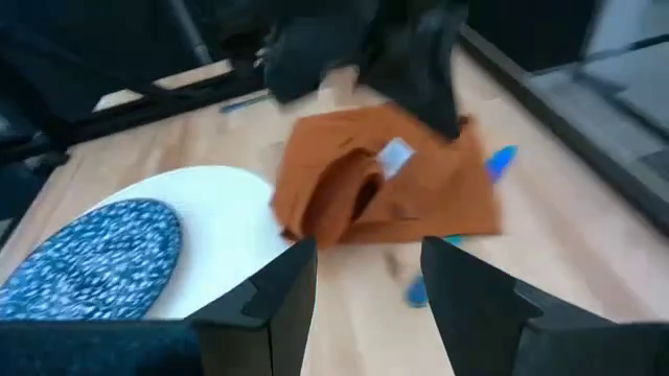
Fingertips to the cloth seen at (338,204), what's the distance?
roughly 23.0 cm
what sideways move puts the gripper in line with the white tag seen at (398,151)?
right: 6.3 cm
how far in front of the tool tip is the white tag seen at (398,151), along the approach
roughly 29.9 cm
